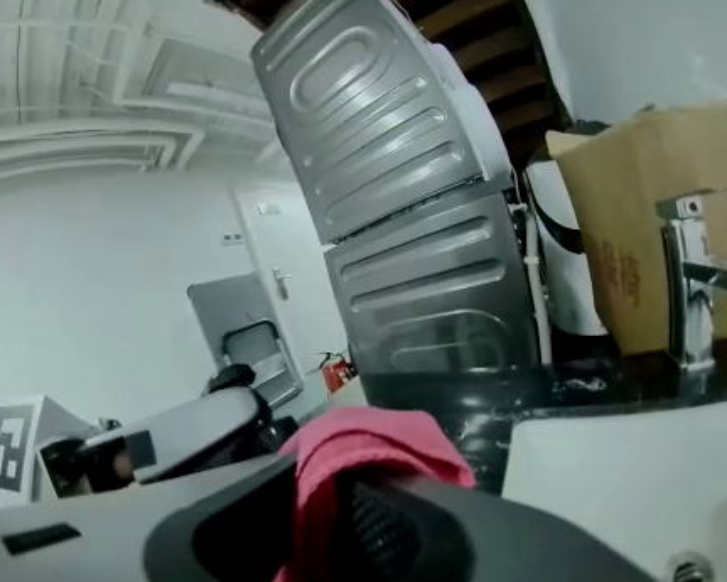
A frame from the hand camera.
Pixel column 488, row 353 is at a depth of 582 millimetres.
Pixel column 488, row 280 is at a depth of 558 millimetres.
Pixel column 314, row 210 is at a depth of 747 millimetres.
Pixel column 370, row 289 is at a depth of 714 millimetres.
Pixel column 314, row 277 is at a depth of 2779 millimetres.
